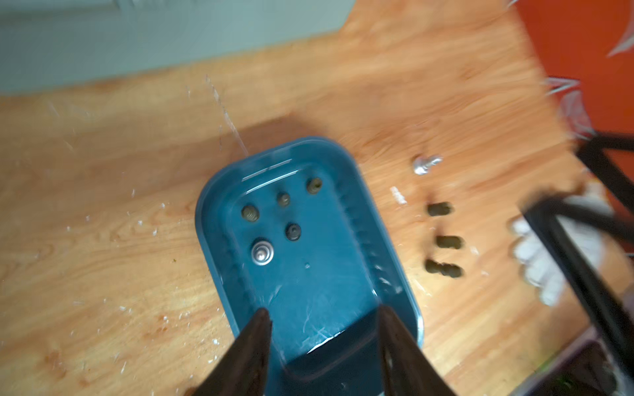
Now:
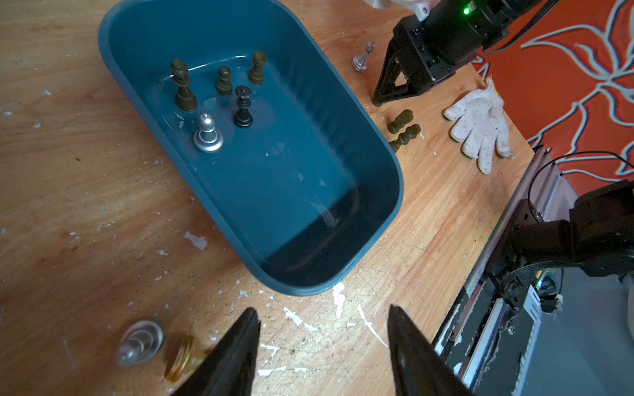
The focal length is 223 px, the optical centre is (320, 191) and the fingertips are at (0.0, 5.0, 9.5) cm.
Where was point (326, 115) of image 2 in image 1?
[367, 241]
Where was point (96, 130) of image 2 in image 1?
[188, 236]
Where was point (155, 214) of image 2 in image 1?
[216, 309]
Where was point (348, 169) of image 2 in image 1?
[376, 291]
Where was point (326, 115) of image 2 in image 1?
[367, 240]
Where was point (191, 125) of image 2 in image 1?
[252, 237]
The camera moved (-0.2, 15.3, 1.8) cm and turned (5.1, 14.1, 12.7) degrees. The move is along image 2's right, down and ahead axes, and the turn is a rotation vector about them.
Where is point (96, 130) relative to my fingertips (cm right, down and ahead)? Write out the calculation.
In image 1: (188, 236)
Lens distortion: small
Corrected for the turn = (188, 236) rotated by (-5.1, -14.1, -12.7) degrees = (114, 311)
Parallax in y = 311 - 130 = 181 px
Pixels from centre = 311 - 191 = 120 px
Depth = (focal length × move down - pixels from centre × move ahead) / parallax = (223 × 15.3 - 120 × 1.8) / 181 = (3411.9 - 216) / 181 = 3195.9 / 181 = 17.7 cm
Right of the camera ≈ -17.9 cm
Down from the camera ≈ -4.6 cm
From the fingertips = (right, down, depth) - fingertips = (-17.9, -4.6, 17.7) - (0.0, 5.0, 9.5) = (-17.9, -9.6, 8.2) cm
If I closed now, would that point be between the fingertips? no
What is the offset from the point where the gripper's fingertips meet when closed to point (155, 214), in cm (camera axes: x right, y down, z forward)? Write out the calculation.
In image 1: (216, 309)
Lens distortion: small
Corrected for the turn = (216, 309) rotated by (-5.1, -14.1, -12.7) degrees = (169, 389)
Parallax in y = 389 - 214 = 175 px
Pixels from centre = 389 - 191 = 198 px
Depth = (focal length × move down - pixels from centre × move ahead) / parallax = (223 × 15.3 - 198 × 1.8) / 175 = (3411.9 - 356.4) / 175 = 3055.5 / 175 = 17.5 cm
Right of the camera = (x - centre x) × depth / focal length = (155 - 320) × 17.5 / 223 = -12.9 cm
Down from the camera = (y - centre y) × depth / focal length = (214 - 191) × 17.5 / 223 = 1.8 cm
From the fingertips = (right, down, depth) - fingertips = (-12.9, 1.8, 17.5) - (0.0, 5.0, 9.5) = (-12.9, -3.2, 8.0) cm
If I closed now, would that point be between the fingertips? no
